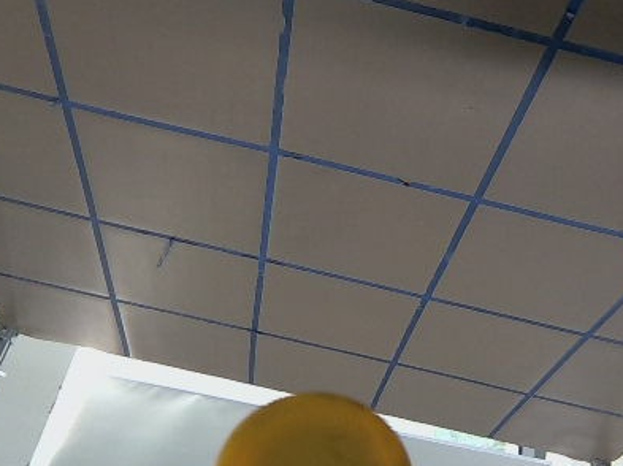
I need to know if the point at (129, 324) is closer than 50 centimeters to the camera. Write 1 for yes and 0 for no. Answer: 0
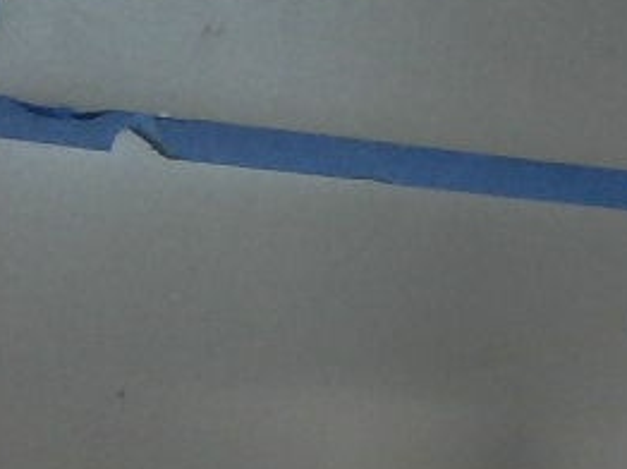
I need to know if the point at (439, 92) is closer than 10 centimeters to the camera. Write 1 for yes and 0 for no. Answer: 0
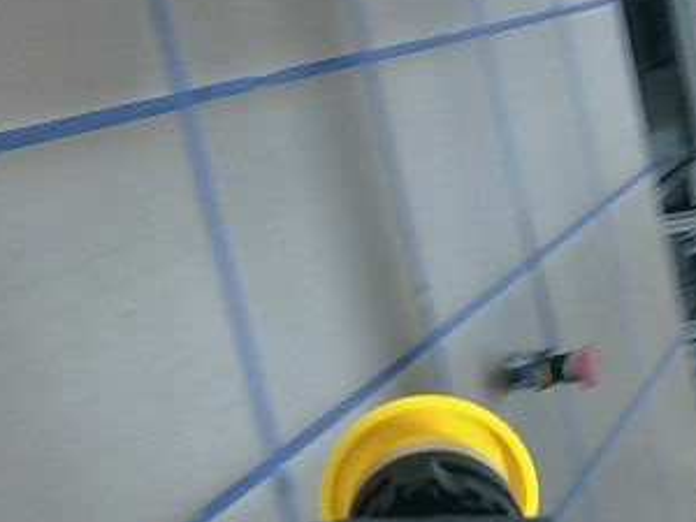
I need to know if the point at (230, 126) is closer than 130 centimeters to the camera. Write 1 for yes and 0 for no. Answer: 1
